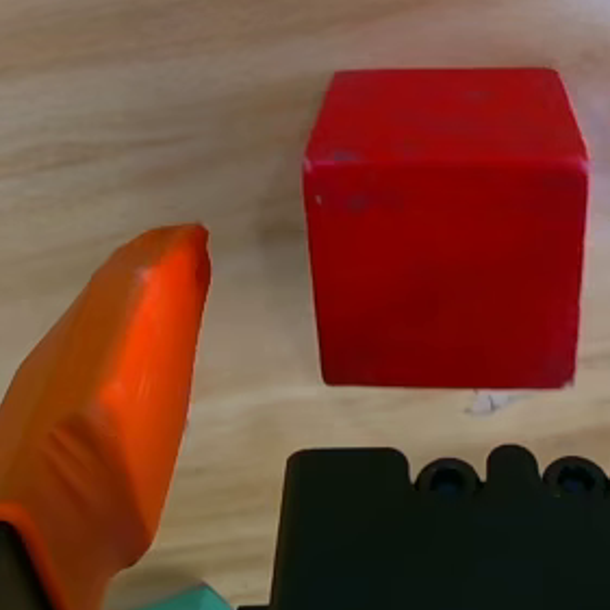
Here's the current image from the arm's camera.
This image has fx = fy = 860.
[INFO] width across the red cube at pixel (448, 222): 39 millimetres
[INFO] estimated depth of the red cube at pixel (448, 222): 121 millimetres
